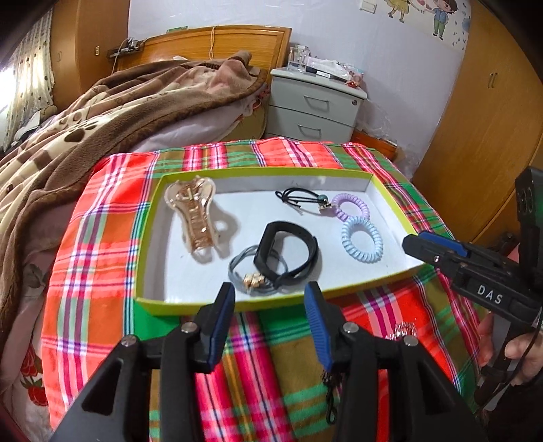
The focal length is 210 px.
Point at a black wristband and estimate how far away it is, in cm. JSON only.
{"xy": [289, 278], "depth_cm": 16.1}
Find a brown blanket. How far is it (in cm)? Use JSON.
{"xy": [136, 102], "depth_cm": 58.8}
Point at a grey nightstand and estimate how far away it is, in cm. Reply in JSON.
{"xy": [310, 106], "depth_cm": 74.2}
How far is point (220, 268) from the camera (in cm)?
18.0
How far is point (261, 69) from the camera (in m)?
0.742
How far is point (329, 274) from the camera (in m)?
0.190
